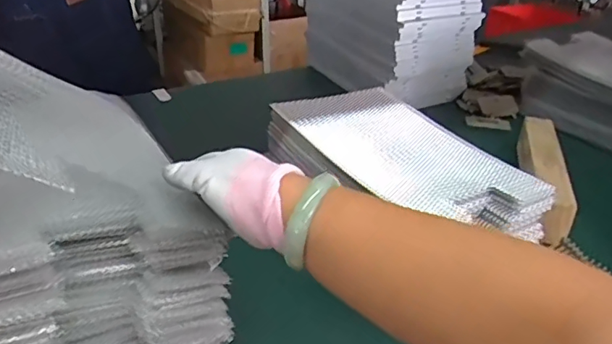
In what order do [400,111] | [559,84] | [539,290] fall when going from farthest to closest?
[559,84] > [400,111] > [539,290]

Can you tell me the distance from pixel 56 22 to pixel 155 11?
5.415 ft

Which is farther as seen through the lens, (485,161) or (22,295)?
(485,161)

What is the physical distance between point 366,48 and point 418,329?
780 mm

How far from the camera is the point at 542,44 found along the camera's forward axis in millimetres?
1036

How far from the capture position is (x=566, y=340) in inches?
11.11

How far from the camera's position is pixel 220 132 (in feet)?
3.519

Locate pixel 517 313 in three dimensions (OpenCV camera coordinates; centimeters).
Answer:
(12.2, 8.1, 29.8)

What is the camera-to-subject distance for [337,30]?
110.4 centimetres

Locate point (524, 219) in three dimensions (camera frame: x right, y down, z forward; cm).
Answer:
(24.9, 5.4, 58.7)

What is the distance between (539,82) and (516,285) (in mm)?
830

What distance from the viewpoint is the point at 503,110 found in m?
1.062

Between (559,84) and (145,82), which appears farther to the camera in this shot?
(145,82)

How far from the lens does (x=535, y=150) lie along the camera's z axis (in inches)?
31.09

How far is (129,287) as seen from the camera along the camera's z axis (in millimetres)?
442

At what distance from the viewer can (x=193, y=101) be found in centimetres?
106.5

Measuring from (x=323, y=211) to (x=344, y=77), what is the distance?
0.814 metres

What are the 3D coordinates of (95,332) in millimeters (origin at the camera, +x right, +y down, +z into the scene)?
(-175, 133, 438)

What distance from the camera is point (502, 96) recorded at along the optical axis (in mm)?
1061

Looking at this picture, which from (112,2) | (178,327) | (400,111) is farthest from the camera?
(112,2)

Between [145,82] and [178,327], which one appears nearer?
[178,327]

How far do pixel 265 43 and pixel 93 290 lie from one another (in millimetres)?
2197

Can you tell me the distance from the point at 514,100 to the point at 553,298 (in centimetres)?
85.2
